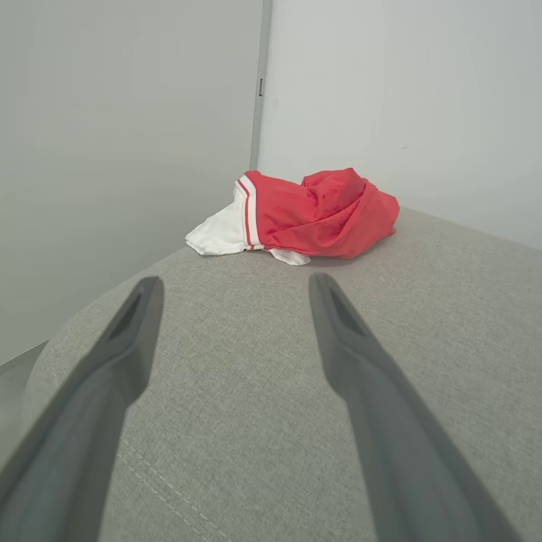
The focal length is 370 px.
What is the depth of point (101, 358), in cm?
7.7
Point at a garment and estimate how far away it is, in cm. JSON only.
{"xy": [324, 217], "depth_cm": 36.3}
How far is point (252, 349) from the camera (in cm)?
28.5
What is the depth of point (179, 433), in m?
0.236
